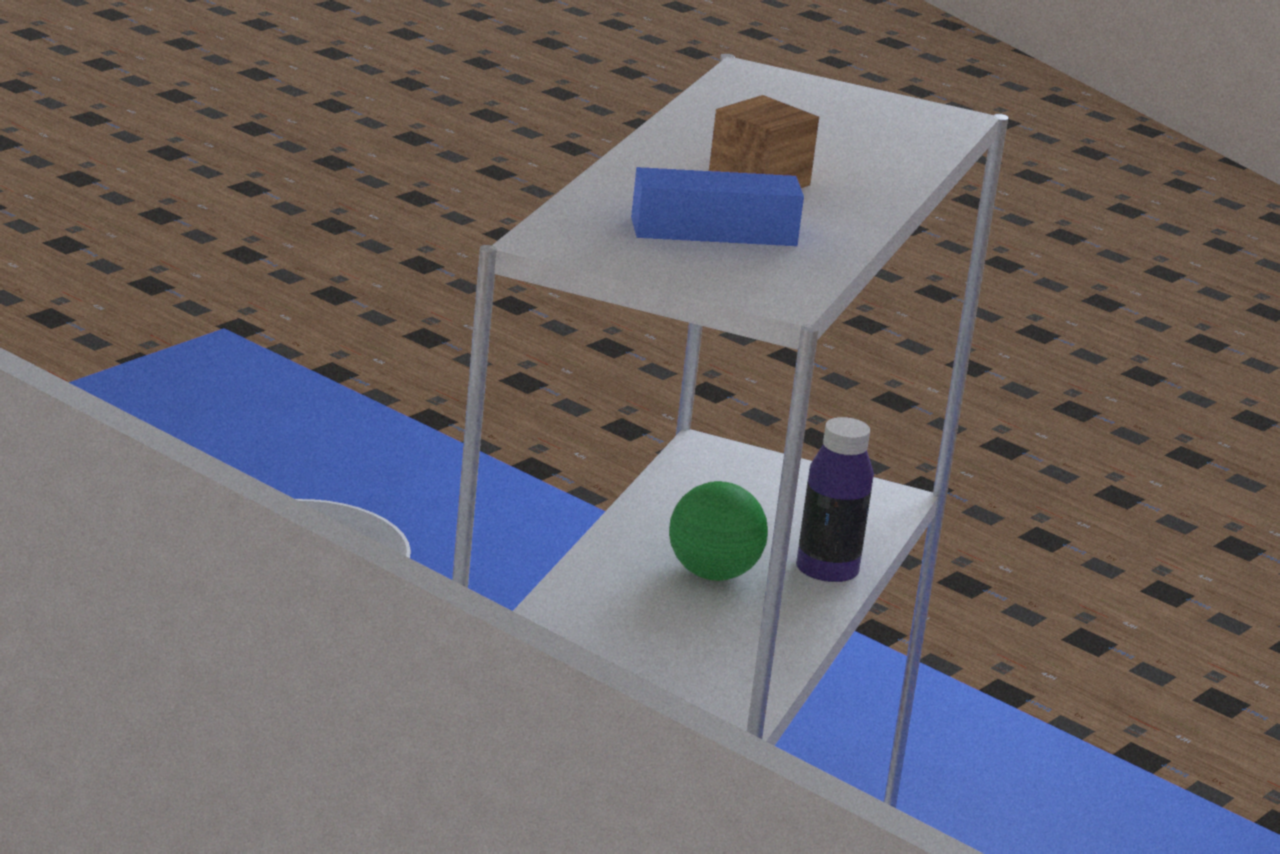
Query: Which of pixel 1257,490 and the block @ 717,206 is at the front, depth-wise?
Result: block @ 717,206
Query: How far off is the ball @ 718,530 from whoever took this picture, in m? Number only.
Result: 2.00
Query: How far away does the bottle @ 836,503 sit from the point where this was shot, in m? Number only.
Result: 2.03
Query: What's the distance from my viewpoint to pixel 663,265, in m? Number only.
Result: 1.78
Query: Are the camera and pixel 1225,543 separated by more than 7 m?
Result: No.
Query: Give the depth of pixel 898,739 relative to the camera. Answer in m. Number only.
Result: 2.28
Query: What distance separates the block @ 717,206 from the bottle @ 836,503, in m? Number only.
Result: 0.30
